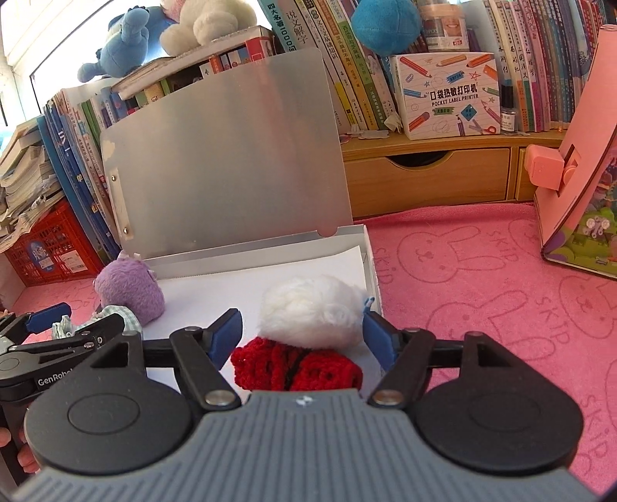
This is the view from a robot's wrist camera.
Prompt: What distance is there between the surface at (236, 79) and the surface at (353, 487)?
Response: approx. 318mm

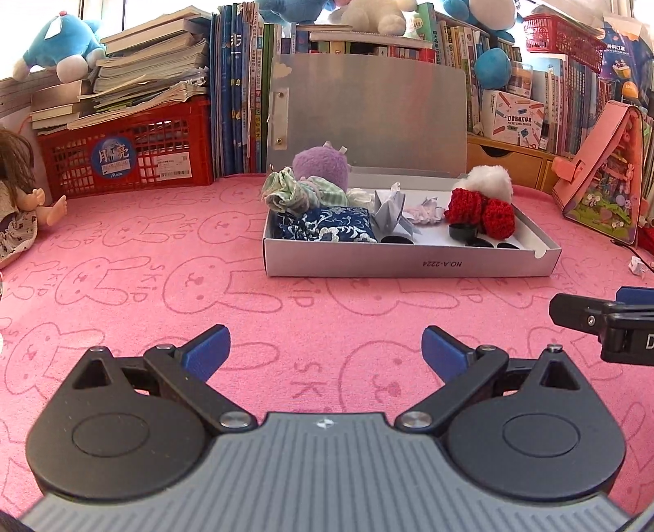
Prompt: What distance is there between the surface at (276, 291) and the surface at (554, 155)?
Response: approx. 594mm

